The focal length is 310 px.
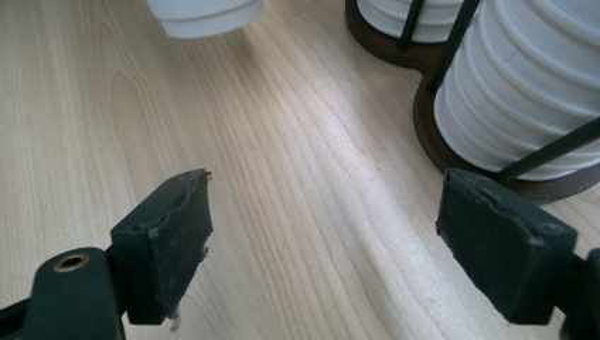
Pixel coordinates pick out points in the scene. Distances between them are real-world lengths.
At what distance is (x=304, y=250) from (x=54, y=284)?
0.123 m

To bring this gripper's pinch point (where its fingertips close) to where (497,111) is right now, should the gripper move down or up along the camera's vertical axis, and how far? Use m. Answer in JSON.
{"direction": "up", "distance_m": 0.031}

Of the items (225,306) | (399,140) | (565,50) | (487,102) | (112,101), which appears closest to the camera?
(565,50)

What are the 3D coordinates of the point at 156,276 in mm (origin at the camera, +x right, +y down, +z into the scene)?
(-31, 23, 67)

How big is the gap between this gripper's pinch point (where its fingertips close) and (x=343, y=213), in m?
0.066

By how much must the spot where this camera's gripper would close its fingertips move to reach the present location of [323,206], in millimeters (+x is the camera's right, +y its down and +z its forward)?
(5, 14, 64)

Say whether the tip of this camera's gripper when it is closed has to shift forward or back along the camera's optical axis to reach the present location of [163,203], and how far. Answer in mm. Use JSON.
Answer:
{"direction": "back", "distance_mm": 36}

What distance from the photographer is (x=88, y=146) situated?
208mm

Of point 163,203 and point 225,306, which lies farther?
point 225,306

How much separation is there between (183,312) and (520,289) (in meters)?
0.153

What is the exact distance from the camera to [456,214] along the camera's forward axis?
85 mm

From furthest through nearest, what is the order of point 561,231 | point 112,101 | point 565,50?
1. point 112,101
2. point 565,50
3. point 561,231

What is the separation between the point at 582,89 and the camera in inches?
4.00

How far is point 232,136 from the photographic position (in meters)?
0.200

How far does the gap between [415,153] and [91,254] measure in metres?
0.166

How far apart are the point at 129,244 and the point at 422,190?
0.153 m

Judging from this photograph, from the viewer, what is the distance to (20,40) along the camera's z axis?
0.839ft

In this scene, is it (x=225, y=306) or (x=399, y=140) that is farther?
(x=399, y=140)

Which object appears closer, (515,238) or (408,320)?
(515,238)

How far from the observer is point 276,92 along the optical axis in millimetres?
210

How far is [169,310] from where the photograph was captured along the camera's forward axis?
71 mm

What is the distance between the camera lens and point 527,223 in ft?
0.211

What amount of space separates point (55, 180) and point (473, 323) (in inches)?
10.15

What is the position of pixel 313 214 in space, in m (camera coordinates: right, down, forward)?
(0.008, 0.026, 0.175)

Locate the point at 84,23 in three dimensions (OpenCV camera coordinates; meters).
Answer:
(-0.180, -0.123, 0.256)

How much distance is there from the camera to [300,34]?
228 mm

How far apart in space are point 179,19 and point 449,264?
188 mm
